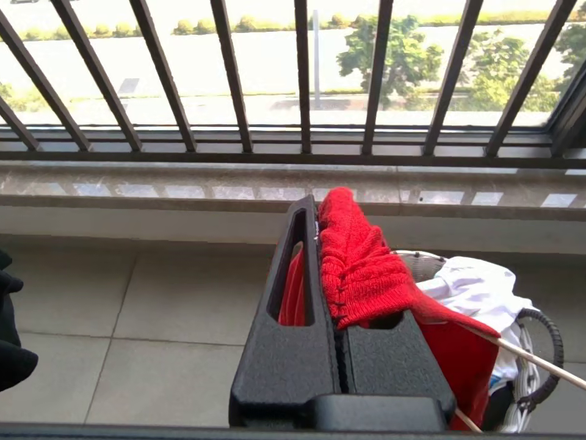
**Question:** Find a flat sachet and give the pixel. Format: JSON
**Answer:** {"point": null}

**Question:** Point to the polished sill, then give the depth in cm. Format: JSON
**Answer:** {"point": [139, 189], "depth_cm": 91.2}

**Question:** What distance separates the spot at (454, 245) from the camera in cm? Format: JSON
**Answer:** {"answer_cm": 98.0}

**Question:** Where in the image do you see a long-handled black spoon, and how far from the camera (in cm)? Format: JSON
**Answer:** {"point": null, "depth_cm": null}

